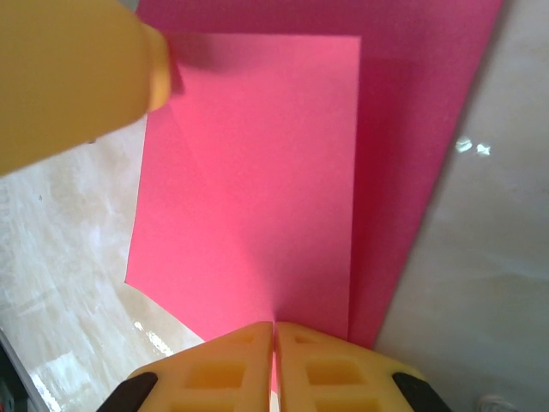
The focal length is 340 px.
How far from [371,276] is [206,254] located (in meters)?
0.053

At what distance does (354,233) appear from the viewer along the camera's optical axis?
0.243 feet

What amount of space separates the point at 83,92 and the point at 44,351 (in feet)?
0.883

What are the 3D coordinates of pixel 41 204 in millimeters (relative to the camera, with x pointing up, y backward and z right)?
(3, -194, -136)

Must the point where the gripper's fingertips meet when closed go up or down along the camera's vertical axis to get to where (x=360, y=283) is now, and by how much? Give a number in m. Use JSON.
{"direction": "up", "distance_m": 0.019}

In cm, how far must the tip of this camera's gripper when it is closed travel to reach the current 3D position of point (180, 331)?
4.8

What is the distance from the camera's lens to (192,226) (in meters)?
0.107

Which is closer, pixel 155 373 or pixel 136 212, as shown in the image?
pixel 155 373

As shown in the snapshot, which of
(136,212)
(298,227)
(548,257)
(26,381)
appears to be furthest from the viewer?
(26,381)

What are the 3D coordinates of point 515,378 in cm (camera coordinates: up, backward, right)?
(-3.0, -5.9, 4.3)

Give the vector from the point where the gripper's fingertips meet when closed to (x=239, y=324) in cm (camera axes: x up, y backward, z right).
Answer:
(0.0, -0.9, -1.1)

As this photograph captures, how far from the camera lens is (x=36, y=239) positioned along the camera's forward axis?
0.689 ft

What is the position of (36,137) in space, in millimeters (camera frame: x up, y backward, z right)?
(8, -39, -28)

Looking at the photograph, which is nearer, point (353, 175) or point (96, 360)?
point (353, 175)

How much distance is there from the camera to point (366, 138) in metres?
0.068

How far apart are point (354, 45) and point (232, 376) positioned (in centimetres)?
7.2

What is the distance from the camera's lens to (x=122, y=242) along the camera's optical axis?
0.141 m

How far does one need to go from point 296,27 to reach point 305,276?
5.7cm

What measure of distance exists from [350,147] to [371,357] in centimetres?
4.3

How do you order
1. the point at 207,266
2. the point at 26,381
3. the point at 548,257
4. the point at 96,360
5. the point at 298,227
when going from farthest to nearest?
the point at 26,381, the point at 96,360, the point at 207,266, the point at 298,227, the point at 548,257

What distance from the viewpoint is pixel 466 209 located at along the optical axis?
60 mm

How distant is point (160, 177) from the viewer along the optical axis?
113 mm

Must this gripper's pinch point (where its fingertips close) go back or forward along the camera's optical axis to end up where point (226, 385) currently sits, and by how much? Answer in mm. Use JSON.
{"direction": "back", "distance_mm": 23}

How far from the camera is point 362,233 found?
0.239 feet

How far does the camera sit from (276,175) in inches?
3.24

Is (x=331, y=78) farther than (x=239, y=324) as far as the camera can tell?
No

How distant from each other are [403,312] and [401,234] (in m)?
0.017
